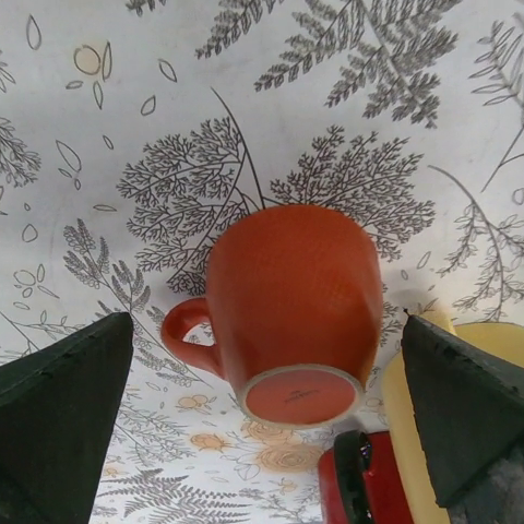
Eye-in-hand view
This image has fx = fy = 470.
Q: I need the width of the orange mug near x=290, y=305. Tell me briefly.
A: Around 0.066 metres across.
Q: Could you estimate how far the orange mug near x=290, y=305 is from the camera? Tell me briefly.
A: 0.137 metres from the camera.
